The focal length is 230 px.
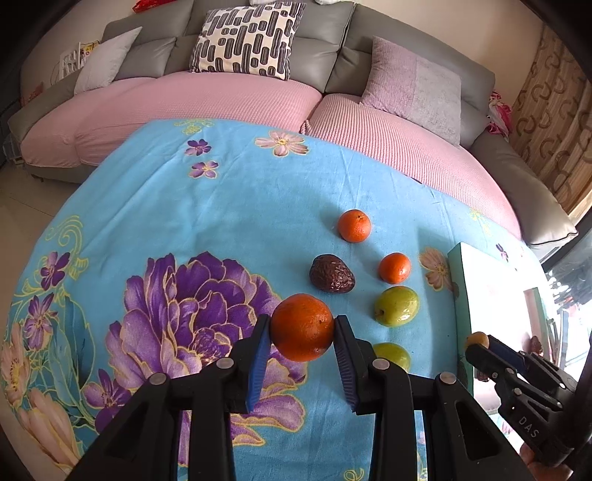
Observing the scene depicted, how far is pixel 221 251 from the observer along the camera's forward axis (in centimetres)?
21.1

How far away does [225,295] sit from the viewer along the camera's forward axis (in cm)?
18.6

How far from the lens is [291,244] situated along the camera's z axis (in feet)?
0.772

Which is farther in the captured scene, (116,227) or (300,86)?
(300,86)

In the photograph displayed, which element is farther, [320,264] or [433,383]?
[320,264]

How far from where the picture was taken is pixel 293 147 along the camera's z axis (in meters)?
0.338

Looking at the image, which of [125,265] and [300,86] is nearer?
[125,265]

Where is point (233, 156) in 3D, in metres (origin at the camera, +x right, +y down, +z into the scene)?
(-0.096, -0.150, 0.292)

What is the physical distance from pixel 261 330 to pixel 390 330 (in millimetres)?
156

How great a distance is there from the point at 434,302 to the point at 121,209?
1.277ft

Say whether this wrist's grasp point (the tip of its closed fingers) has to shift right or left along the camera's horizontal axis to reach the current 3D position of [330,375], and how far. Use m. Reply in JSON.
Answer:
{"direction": "right", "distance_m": 0.025}

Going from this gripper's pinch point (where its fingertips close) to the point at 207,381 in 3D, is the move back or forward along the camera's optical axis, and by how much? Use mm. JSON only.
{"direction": "back", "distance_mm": 66}

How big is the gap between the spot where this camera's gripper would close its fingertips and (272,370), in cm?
6.7

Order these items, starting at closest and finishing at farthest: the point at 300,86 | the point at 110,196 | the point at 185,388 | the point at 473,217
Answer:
the point at 185,388, the point at 110,196, the point at 473,217, the point at 300,86

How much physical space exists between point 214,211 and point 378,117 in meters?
0.573

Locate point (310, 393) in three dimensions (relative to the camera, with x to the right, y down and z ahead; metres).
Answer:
(0.008, 0.106, 0.160)

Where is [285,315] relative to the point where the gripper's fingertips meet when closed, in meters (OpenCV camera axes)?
(-0.006, -0.009, -0.026)

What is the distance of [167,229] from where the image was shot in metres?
0.207

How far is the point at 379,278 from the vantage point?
9.35 inches

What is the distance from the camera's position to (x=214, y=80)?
1.628 feet

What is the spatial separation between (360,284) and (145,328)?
209 millimetres

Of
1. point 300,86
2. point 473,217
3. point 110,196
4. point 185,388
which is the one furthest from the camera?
point 300,86

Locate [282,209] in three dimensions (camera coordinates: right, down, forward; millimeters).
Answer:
(-21, -59, 258)

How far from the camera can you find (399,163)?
427 millimetres

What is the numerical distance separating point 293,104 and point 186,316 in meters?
0.571

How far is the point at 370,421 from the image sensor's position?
0.152 metres

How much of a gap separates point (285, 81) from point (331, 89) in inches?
8.95
